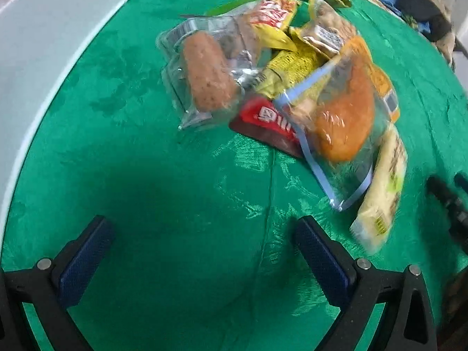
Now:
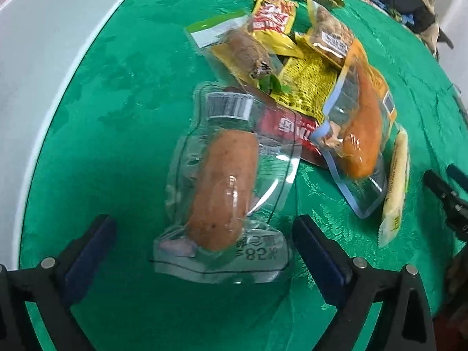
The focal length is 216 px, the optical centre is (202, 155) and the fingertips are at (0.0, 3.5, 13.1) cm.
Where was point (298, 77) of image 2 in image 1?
[286, 68]
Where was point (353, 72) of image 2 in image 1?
[347, 60]
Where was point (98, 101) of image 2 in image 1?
[93, 87]
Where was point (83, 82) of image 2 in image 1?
[82, 71]
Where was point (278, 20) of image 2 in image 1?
[275, 16]
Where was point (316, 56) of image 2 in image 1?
[310, 49]
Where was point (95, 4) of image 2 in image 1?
out of view
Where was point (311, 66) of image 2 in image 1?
[303, 59]
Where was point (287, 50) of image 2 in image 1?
[279, 43]
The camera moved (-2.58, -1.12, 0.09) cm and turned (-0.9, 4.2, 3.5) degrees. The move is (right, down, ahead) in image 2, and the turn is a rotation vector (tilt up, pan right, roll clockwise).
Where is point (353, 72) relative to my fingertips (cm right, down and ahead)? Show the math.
In image 1: (347, 60)
Lens distortion: too large to triangulate
Depth ≈ 14.0 cm
Right of the camera ≈ 12.9 cm
Down from the camera ≈ -7.1 cm
Offset = (right, down, depth) - fingertips = (12.9, -7.1, 14.0) - (0.0, 3.5, 13.1) = (12.9, -10.6, 0.9) cm
Is that point where the fingertips would close? no
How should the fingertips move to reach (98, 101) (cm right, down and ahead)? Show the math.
In image 1: (93, 87)
Lens distortion: too large to triangulate
Depth ≈ 14.8 cm
Right of the camera ≈ -8.0 cm
Down from the camera ≈ -4.2 cm
Offset = (right, down, depth) - fingertips = (-8.0, -4.2, 14.8) - (0.0, 3.5, 13.1) = (-8.0, -7.7, 1.7) cm
Is that point where the fingertips would close? no
